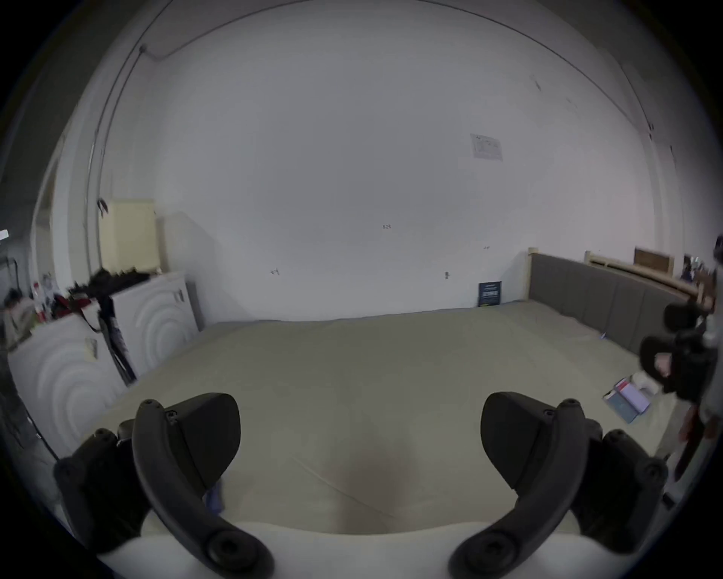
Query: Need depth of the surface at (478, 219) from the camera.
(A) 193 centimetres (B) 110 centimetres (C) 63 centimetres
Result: B
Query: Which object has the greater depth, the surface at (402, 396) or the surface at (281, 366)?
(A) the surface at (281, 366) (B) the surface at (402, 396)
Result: A
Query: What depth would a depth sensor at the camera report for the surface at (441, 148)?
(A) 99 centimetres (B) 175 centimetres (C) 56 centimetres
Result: A
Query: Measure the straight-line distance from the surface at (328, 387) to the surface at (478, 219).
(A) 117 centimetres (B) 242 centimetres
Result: A
